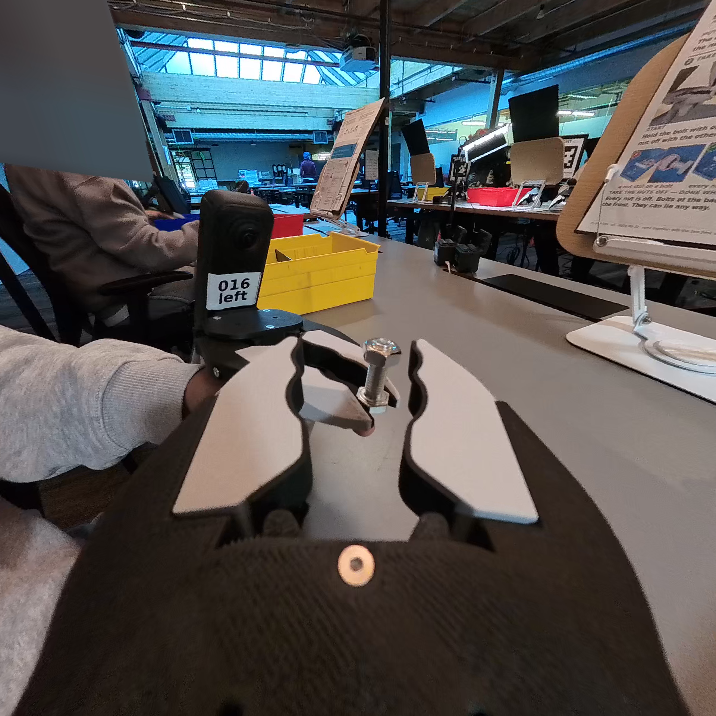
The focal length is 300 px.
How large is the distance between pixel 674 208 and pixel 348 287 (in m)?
0.427

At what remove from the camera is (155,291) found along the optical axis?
3.117ft

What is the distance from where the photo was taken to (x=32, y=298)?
2761 mm

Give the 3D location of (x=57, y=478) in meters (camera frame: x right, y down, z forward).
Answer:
(-1.104, 0.442, 1.103)

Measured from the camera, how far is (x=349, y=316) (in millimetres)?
539

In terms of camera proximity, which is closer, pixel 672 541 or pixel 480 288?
pixel 672 541

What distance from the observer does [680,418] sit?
294mm

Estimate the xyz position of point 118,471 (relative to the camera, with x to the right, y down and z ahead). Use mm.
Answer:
(-900, 427, 1128)

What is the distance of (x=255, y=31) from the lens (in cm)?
451.8

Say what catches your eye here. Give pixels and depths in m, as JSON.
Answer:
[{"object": "nut", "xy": [381, 348], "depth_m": 0.142}]

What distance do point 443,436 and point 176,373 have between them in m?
0.240

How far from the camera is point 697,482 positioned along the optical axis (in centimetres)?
23.5

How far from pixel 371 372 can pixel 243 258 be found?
0.438 ft

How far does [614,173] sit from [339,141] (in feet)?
4.213

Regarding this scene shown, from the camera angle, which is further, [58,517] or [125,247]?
[58,517]

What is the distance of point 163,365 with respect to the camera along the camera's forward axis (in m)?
0.255

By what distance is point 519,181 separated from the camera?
189.3 centimetres

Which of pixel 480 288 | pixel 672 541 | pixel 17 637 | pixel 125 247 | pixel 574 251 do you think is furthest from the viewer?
pixel 125 247
